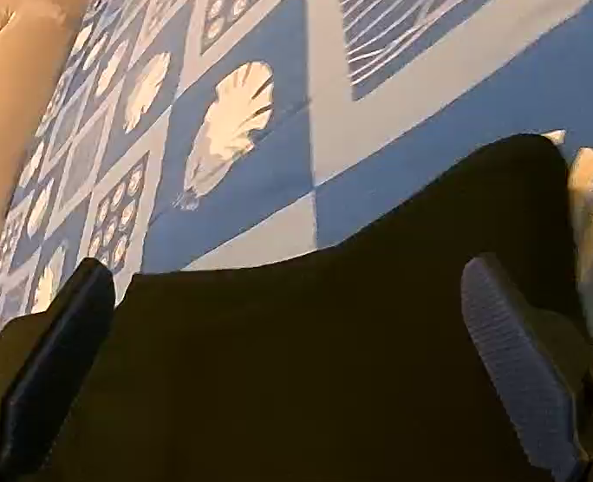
I'm wondering how far point 287,145 is from point 338,142. In inches, please. Answer in a sentence.
=> I'd say 2 inches.
the depth at point 295,122? In inches, please. Tell me briefly.
=> About 14 inches.
I need to know: is point 544,171 over 6 inches from the camera? (Y/N)
=> Y
